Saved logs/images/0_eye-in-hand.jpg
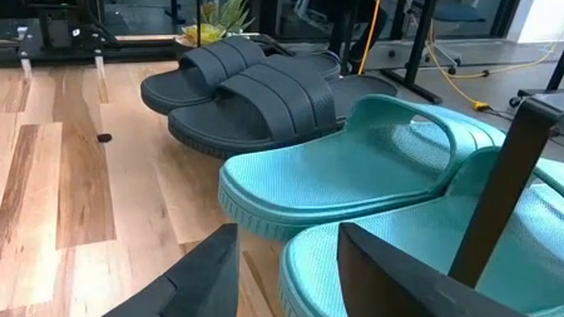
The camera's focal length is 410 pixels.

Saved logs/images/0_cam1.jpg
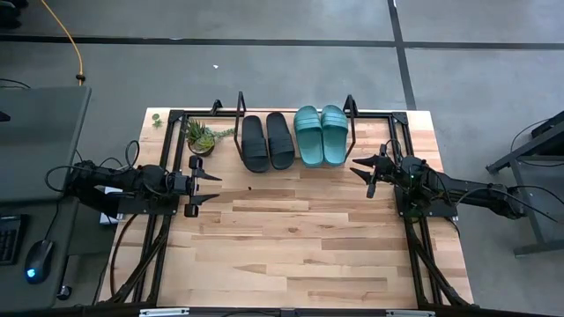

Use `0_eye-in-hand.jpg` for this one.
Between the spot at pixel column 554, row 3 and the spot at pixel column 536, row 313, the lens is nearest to the spot at pixel column 536, row 313.
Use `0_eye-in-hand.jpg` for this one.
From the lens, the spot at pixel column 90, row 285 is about 261 mm away.
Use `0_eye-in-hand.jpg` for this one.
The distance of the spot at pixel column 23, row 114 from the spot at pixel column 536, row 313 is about 527 mm.
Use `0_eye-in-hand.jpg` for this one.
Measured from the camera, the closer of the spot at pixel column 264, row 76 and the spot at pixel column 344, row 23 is the spot at pixel column 264, row 76.
